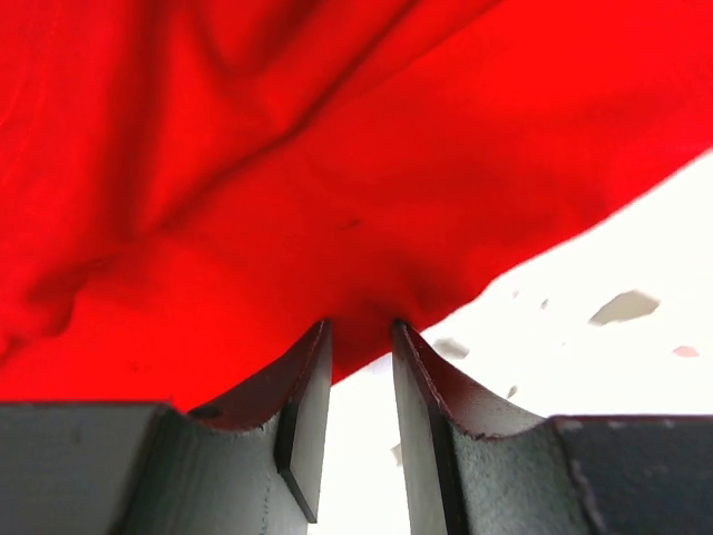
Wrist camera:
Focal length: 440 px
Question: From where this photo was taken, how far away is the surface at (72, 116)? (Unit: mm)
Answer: 113 millimeters.

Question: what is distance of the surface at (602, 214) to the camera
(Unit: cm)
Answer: 12.5 centimeters.

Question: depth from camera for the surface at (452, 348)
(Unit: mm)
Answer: 156 millimeters.

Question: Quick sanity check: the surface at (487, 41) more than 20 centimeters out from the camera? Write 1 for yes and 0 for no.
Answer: 0

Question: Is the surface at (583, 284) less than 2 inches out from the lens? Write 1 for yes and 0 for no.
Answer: 0

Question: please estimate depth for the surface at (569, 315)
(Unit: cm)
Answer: 14.9 centimeters.

